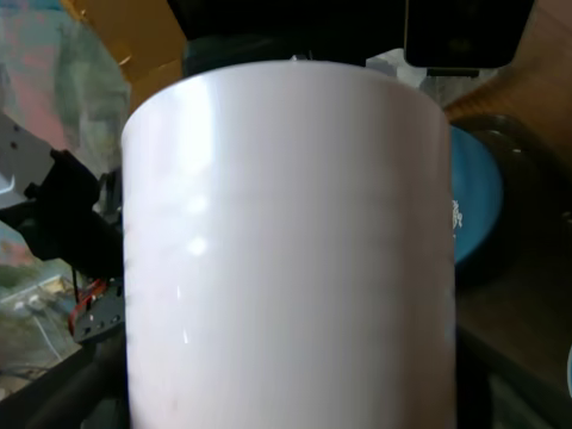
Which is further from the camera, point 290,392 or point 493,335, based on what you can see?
point 493,335

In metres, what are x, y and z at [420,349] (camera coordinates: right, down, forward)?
(0.025, 0.025, 0.072)

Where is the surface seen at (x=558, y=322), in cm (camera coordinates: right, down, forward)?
(20.2, 8.0, 28.3)

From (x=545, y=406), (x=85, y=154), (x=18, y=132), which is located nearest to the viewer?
(x=545, y=406)

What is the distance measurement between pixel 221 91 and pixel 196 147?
0.011 m

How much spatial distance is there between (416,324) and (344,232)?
23mm

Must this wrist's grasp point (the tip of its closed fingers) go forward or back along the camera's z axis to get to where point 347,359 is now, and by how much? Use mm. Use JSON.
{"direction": "back", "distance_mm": 29}

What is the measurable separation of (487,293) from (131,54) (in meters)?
0.882

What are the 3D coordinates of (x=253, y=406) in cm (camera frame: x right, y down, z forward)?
(-0.5, 3.2, 6.4)

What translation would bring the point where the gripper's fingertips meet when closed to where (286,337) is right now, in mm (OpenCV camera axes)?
(0, -14, -30)

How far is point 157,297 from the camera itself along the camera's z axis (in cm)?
7.3

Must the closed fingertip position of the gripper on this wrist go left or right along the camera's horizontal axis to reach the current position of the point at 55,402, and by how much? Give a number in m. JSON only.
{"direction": "left", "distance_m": 0.037}

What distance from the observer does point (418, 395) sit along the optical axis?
71 mm

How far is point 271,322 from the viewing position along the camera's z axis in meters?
0.065

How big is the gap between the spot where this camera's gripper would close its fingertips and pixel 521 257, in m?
0.301

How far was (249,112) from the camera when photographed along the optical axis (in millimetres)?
68

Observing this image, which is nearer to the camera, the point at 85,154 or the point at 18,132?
the point at 18,132

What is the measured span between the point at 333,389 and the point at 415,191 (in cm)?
3.9

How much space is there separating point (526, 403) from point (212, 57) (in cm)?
12.7

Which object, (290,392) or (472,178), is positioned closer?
(290,392)

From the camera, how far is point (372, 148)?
71 mm

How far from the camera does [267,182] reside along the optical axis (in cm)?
6.7

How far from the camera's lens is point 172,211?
0.072 m

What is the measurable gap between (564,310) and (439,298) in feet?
0.918

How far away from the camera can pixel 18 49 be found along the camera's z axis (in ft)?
2.805

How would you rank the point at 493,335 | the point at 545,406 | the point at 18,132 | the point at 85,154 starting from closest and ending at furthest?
1. the point at 545,406
2. the point at 493,335
3. the point at 18,132
4. the point at 85,154

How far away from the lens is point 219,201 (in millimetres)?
68
